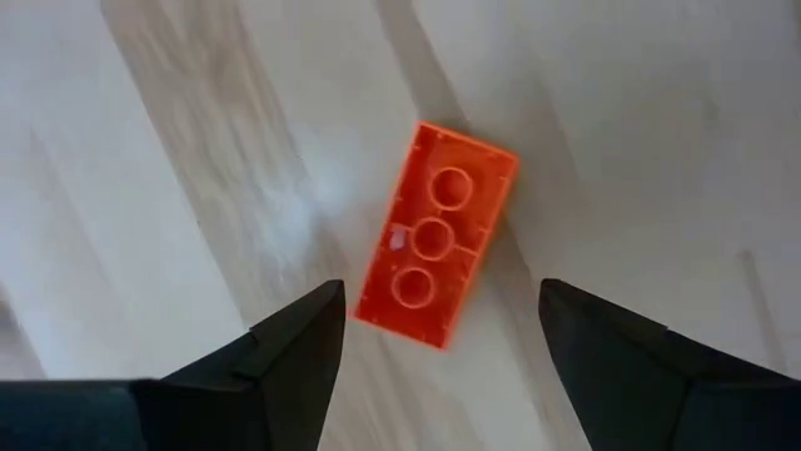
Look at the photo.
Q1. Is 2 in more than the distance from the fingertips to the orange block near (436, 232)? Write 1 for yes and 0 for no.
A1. 1

